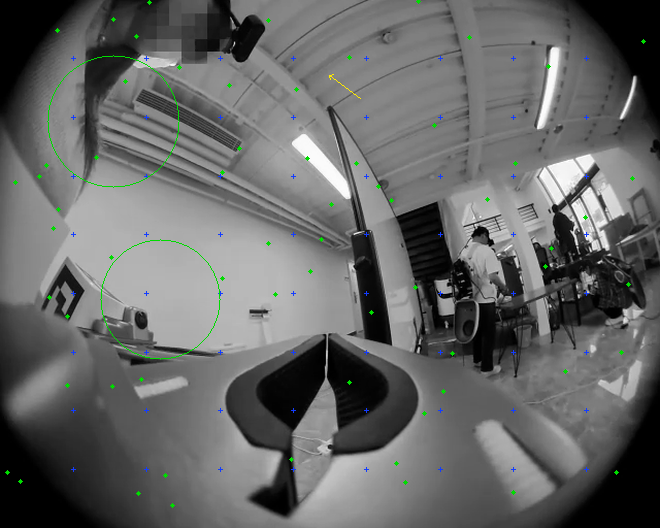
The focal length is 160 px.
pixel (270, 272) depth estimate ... 220 cm
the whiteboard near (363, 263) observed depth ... 22 cm
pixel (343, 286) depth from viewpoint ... 380 cm
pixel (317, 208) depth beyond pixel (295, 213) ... 49 cm
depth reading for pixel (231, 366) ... 6 cm
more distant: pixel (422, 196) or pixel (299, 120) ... Pixel (422, 196)
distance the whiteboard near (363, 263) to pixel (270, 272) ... 218 cm
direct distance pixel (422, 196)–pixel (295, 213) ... 219 cm
